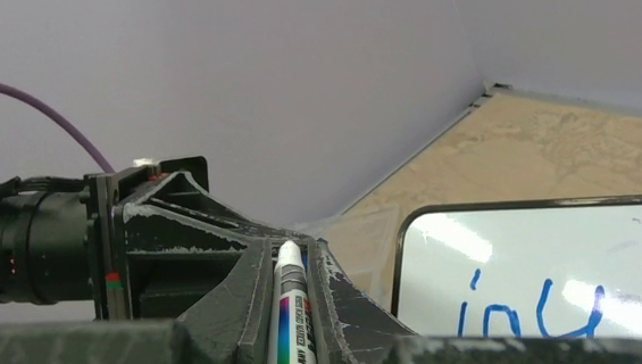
In this picture, how far from the camera is point <30, 147>? -> 58.0 cm
which is nearer, point <568, 263> or point <313, 107> -> point <568, 263>
How far does point <24, 44> lie from the point of view of this shot? -> 54.6 cm
